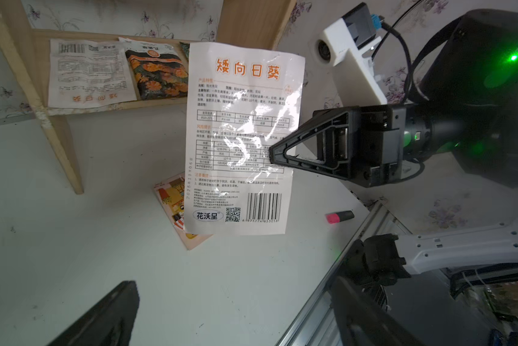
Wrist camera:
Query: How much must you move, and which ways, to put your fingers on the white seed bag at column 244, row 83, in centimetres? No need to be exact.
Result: 1 cm right, then 7 cm up, then 15 cm forward.
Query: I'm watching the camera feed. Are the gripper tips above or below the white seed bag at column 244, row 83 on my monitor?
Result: Below.
